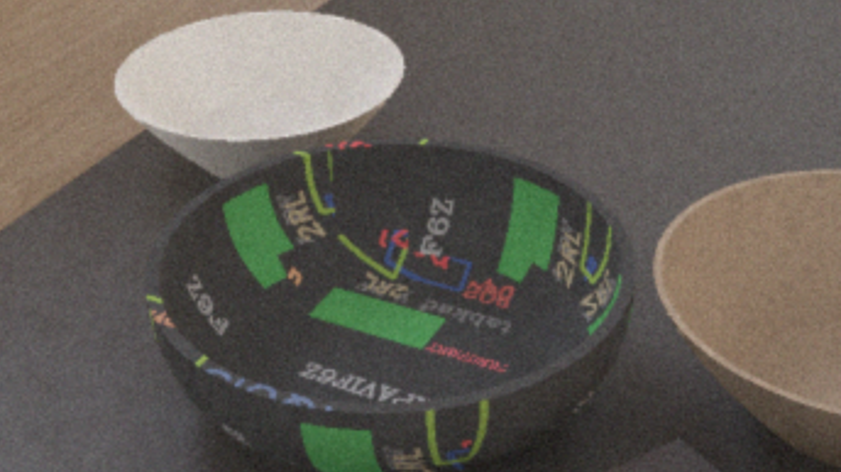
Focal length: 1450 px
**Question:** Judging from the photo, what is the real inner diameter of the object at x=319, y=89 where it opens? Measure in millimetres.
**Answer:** 98

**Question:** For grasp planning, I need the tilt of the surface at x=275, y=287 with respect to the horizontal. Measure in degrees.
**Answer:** 41

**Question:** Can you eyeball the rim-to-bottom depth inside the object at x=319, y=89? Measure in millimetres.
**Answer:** 26

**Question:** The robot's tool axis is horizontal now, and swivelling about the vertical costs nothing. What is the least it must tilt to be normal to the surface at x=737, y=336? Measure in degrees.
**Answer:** 40

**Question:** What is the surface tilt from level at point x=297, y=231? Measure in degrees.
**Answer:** 60

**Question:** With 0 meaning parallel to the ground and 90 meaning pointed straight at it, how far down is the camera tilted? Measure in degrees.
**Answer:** 33

